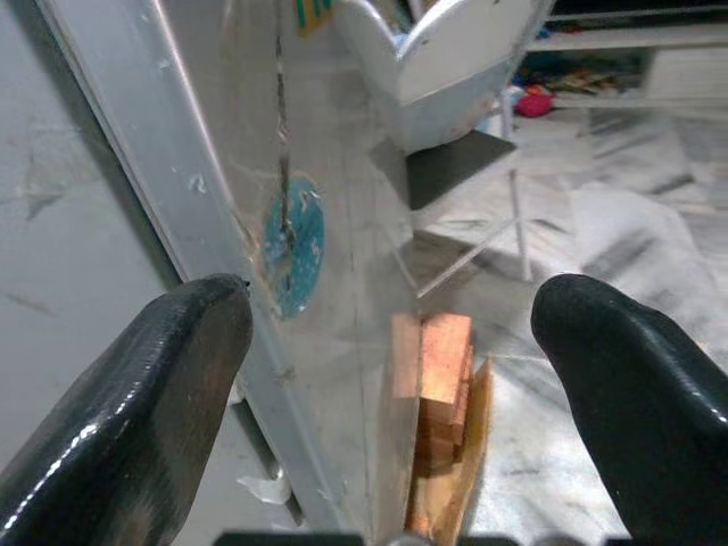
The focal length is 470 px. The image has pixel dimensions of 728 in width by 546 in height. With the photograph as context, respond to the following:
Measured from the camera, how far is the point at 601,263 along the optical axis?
1.229 meters

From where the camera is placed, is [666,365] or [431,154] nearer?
[666,365]

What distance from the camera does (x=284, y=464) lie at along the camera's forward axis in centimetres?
28.2

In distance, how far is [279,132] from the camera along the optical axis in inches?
8.13

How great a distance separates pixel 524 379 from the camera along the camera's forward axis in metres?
0.976

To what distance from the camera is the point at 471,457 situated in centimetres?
83.0

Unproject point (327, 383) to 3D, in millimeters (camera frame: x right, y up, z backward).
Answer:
(-28, -70, -295)

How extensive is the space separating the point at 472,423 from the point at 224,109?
2.717ft

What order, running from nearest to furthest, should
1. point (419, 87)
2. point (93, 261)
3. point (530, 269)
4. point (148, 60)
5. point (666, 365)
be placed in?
point (666, 365), point (148, 60), point (93, 261), point (419, 87), point (530, 269)

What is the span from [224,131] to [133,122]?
0.029 m

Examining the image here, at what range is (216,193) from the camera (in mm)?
170

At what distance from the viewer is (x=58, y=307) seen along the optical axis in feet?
0.657

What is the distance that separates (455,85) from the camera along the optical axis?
0.820 metres

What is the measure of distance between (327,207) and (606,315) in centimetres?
21.9

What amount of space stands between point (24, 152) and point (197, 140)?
0.060 metres

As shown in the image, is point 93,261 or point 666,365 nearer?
point 666,365

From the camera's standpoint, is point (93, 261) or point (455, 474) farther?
point (455, 474)

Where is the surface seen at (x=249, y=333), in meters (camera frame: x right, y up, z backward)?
(-0.028, -0.014, -0.109)

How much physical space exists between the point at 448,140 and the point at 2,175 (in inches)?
36.05

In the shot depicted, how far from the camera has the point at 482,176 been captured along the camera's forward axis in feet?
3.019

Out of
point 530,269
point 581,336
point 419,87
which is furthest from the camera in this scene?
point 530,269

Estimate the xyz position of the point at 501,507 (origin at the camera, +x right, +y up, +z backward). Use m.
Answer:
(0.221, -0.401, -0.795)

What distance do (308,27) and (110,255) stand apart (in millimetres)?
160
